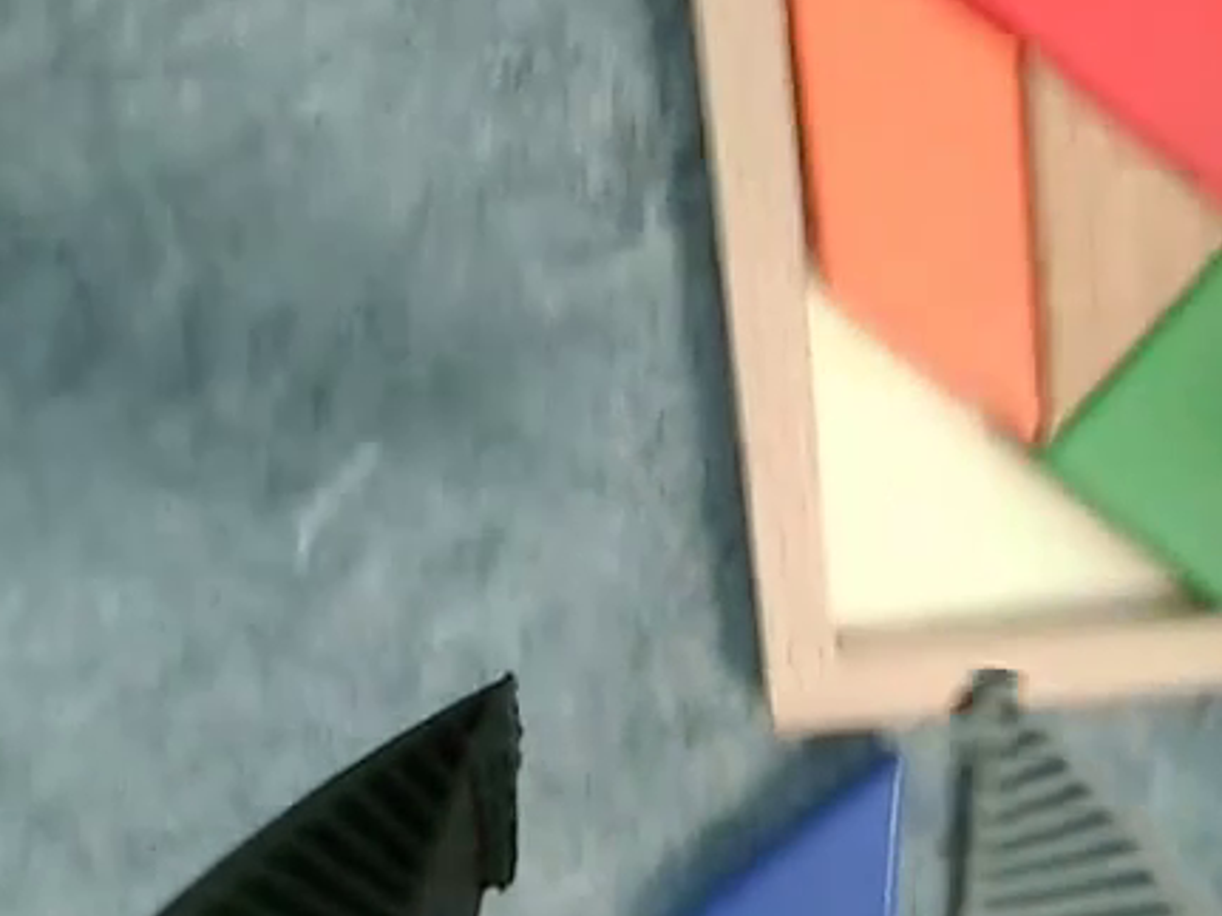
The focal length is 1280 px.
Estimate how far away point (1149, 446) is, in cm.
16.8
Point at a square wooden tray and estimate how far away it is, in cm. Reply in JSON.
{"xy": [832, 676], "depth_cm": 18.1}
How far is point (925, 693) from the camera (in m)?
0.180
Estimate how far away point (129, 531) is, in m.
0.185
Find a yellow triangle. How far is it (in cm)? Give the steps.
Position in the image: (945, 526)
Edges: (855, 628), (1003, 438)
Apparent size = √((1003 - 855)² + (628 - 438)²) = 241 px
Actual size ≈ 3.3 cm
Distance from the camera = focal length × actual size / apparent size = 1280 × 3.3 / 241 = 17.5 cm
